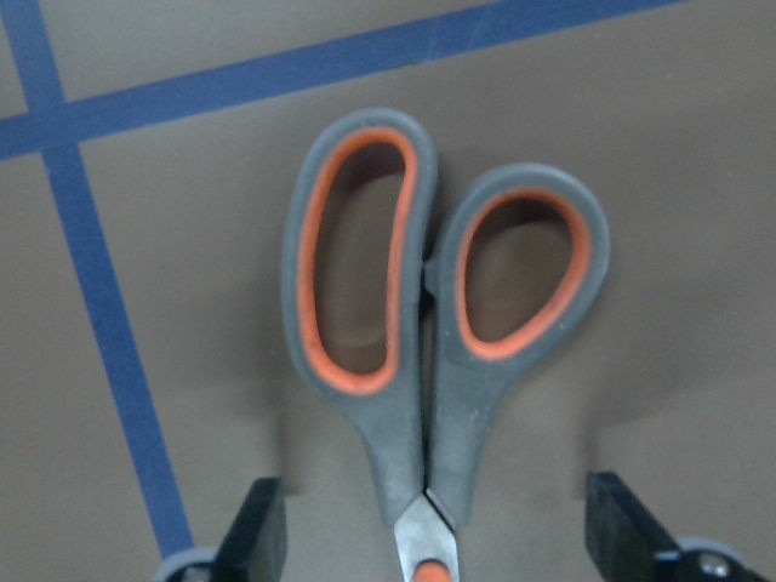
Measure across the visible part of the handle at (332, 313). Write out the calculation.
Actual size ≈ 3.4 cm
Opposite edges: (283, 311), (417, 317)
Size in the image = √((417 − 283)² + (317 − 311)²) = 134 px
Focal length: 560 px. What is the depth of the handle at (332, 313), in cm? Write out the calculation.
Depth = focal length × actual size / size in the image = 560 × 3.4 / 134 = 14.2 cm
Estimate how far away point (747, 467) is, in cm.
15.1
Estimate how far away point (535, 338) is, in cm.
13.8
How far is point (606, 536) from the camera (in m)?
0.135
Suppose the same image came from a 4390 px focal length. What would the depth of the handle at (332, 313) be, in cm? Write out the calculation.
Depth = focal length × actual size / size in the image = 4390 × 3.4 / 134 = 111.4 cm
